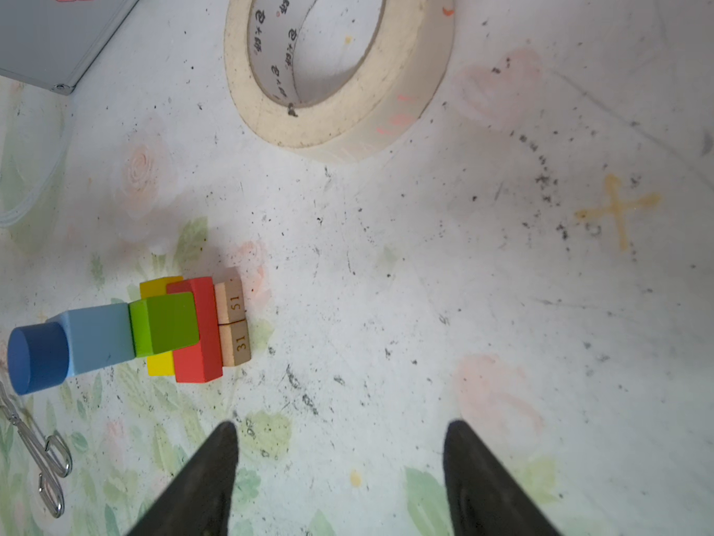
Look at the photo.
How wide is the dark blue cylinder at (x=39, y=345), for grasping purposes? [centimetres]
Measured across, the dark blue cylinder at (x=39, y=345) comes to 3.0 cm.
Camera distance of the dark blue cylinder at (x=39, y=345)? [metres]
The dark blue cylinder at (x=39, y=345) appears at a camera distance of 0.166 m.
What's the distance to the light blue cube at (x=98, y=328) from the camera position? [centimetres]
From where the picture was taken, the light blue cube at (x=98, y=328) is about 18.5 cm away.
